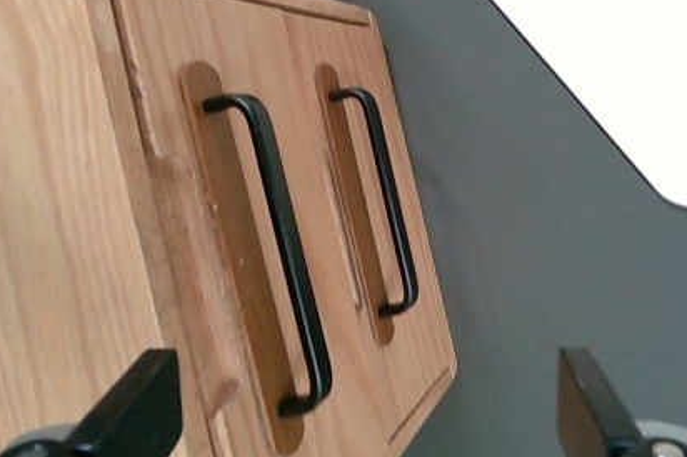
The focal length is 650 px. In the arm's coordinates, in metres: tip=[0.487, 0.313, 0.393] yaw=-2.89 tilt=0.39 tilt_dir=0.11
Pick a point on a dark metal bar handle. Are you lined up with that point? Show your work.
Dark metal bar handle: pixel (292, 259)
Going straight down, the gripper lands at: (583, 165)
Offset right in the image ~ -0.112 m
Offset up in the image ~ -0.021 m
Image right, in the arm's axes = (cos(yaw), sin(yaw)) = (cos(-2.89), sin(-2.89)) = (-0.969, -0.249)
Image up, in the arm's axes = (-sin(yaw), cos(yaw)) = (0.249, -0.969)
Move = offset right * image right + offset up * image up = -0.112 * (-0.969, -0.249) + (-0.021) * (0.249, -0.969) = (0.103, 0.048) m
New position = tip + move = (0.487, 0.313) + (0.103, 0.048) = (0.590, 0.361) m
Distance to move = sqrt(0.103**2 + 0.048**2) = 0.114 m
Lined up (within 0.02 m)? 0.114 >= 0.02, so no
